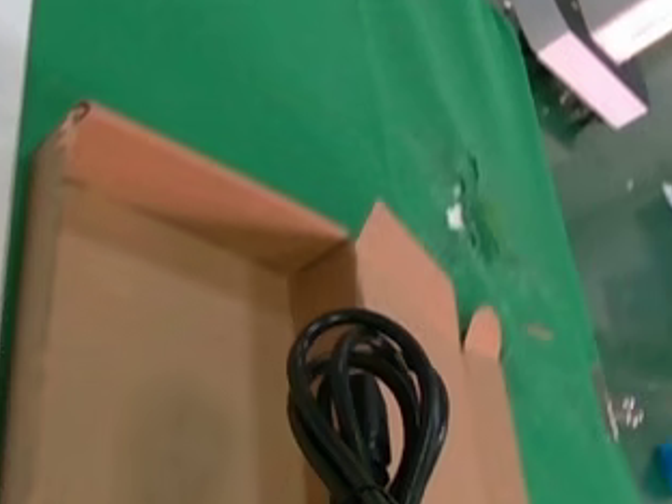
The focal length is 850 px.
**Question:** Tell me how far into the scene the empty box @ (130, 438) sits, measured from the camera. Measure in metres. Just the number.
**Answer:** 0.388

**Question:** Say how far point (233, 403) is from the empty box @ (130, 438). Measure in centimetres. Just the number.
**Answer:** 7.2

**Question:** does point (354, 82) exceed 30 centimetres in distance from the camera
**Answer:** Yes

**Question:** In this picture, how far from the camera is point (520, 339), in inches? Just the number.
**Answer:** 27.9

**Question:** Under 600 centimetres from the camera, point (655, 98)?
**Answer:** Yes

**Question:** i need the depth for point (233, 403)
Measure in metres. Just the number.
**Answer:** 0.447

